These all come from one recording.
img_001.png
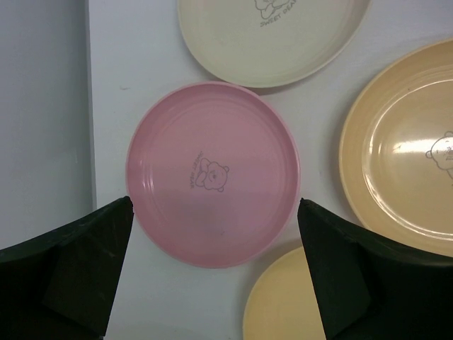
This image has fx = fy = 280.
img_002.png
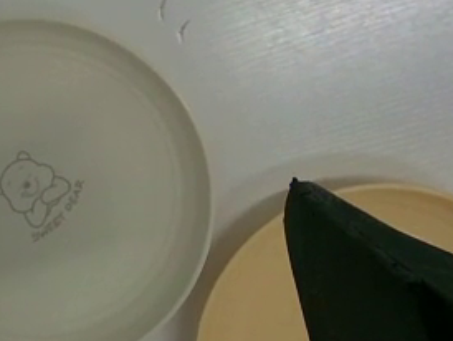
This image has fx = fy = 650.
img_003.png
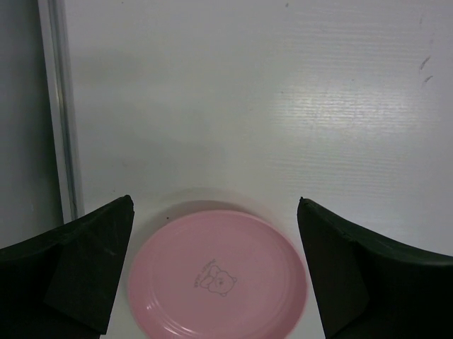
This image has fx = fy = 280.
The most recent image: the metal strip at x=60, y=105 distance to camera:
0.28 meters
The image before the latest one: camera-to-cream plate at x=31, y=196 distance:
0.36 meters
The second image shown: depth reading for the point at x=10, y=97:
0.34 meters
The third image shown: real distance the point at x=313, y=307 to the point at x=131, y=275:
0.22 meters
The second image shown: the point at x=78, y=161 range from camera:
0.36 meters
